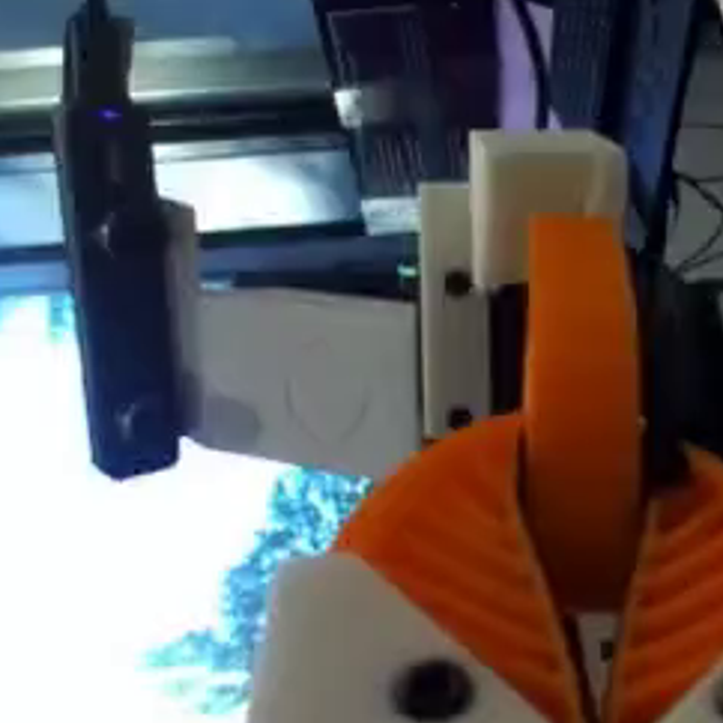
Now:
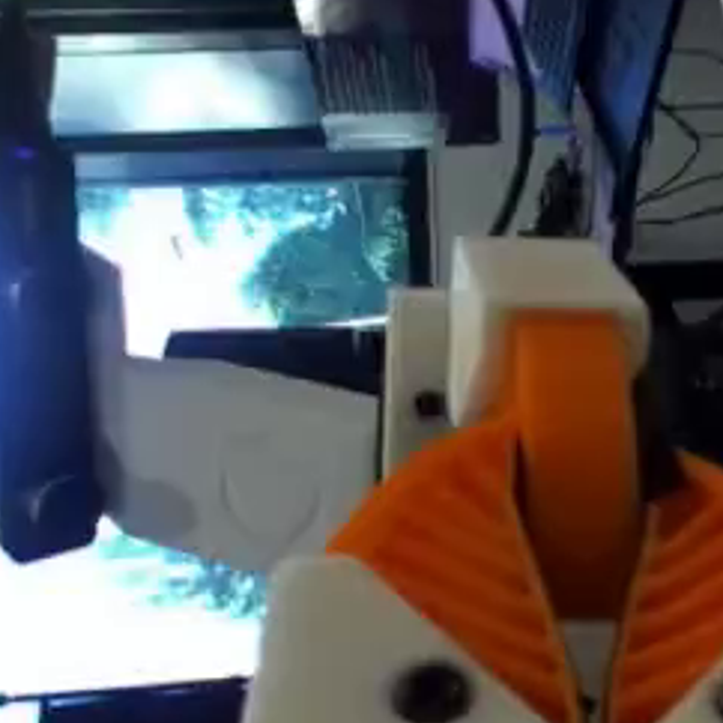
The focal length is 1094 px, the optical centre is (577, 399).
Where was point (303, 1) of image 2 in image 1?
[342, 94]
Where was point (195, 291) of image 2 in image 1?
hidden
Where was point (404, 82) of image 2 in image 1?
[438, 164]
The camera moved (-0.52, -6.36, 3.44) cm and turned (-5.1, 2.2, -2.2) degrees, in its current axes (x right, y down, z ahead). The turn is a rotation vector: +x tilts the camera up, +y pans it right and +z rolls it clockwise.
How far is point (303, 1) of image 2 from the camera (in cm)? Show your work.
In image 1: (342, 94)
Lens distortion: small
Corrected for the turn = (342, 94) rotated by (5.1, -2.2, 2.2) degrees = (304, -27)
Parallax in y = -27 - 1 = -28 px
Pixels from centre = -27 - 399 = -426 px
Depth = (focal length * move down - pixels from centre * move ahead) / parallax = (1094 * (-6.36) - (-426) * 3.44) / (-28) = (-6957.84 - (-1465.44)) / (-28) = -5492.4 / (-28) = 196.2 cm
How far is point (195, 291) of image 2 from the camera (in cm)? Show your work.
In image 1: hidden, so can't triangulate
Depth by eye: about 333.1 cm
